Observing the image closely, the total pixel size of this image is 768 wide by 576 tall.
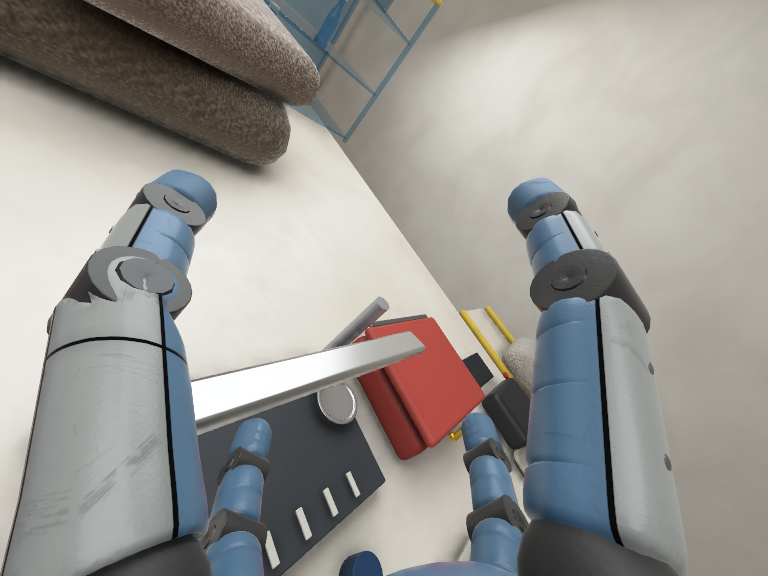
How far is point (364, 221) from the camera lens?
3.500 ft

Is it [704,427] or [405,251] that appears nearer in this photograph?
[405,251]

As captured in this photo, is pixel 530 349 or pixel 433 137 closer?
pixel 530 349

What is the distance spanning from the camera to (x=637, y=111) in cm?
135.8

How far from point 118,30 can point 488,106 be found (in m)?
1.772

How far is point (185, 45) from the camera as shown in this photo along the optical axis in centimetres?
51.2

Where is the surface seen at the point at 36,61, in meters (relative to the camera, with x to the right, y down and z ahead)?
(-0.553, -0.360, 0.472)

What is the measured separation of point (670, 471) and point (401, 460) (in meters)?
0.533

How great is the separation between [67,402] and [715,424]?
1906 millimetres

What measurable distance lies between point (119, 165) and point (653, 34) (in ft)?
6.781

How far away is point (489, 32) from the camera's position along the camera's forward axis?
1751mm

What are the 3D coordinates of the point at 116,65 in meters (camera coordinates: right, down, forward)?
(-0.453, -0.377, 0.502)

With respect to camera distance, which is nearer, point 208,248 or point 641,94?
point 208,248

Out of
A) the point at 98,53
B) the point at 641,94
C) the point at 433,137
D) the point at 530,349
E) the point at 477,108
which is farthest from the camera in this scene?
the point at 433,137

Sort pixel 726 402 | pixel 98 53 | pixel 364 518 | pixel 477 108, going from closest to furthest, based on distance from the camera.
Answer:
1. pixel 364 518
2. pixel 98 53
3. pixel 726 402
4. pixel 477 108

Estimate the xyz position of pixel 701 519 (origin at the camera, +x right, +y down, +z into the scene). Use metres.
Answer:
(1.325, 0.966, 1.237)

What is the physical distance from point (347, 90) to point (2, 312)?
8.814 ft

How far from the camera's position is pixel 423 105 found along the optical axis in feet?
6.593

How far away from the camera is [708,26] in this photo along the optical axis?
48.28 inches

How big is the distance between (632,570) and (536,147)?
6.333 ft

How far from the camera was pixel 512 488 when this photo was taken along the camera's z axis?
126 mm

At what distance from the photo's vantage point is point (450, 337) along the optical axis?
930mm

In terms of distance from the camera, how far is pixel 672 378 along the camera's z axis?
4.229 feet
